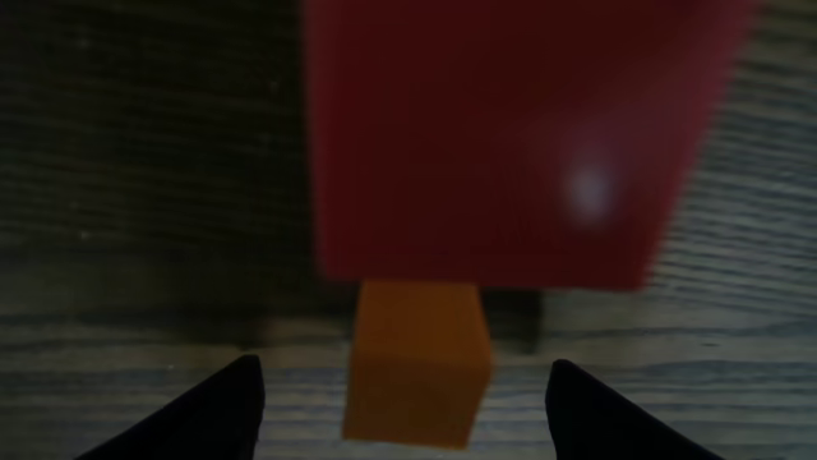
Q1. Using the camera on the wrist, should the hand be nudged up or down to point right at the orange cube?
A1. Looks like up.

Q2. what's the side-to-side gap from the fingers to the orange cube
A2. It's 0.4cm right.

